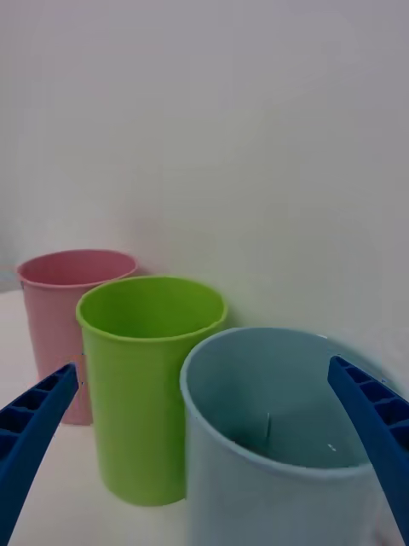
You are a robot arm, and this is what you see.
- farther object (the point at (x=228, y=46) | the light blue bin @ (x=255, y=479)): the point at (x=228, y=46)
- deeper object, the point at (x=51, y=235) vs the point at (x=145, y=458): the point at (x=51, y=235)
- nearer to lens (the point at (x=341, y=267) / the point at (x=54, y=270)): the point at (x=341, y=267)
